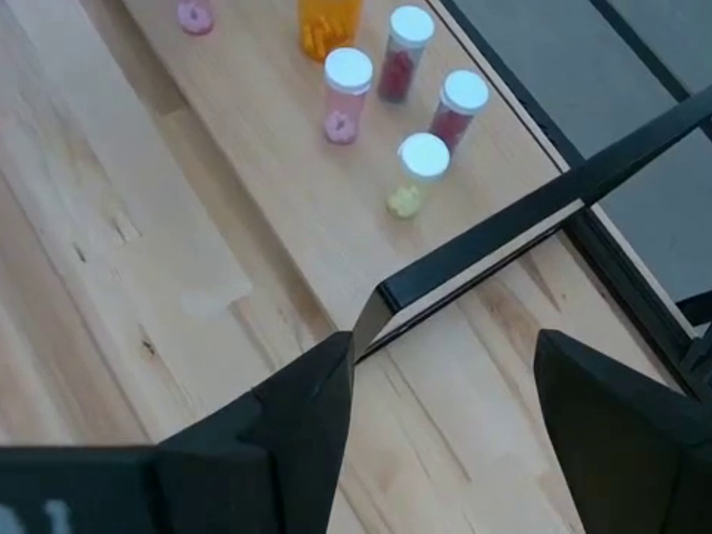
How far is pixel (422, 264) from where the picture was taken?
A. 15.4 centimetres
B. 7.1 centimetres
A
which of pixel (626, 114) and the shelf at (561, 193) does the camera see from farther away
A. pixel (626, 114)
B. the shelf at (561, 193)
A
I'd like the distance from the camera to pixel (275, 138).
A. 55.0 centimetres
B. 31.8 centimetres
B
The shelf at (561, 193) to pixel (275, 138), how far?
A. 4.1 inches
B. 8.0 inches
B
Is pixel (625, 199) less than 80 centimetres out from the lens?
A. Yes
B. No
B
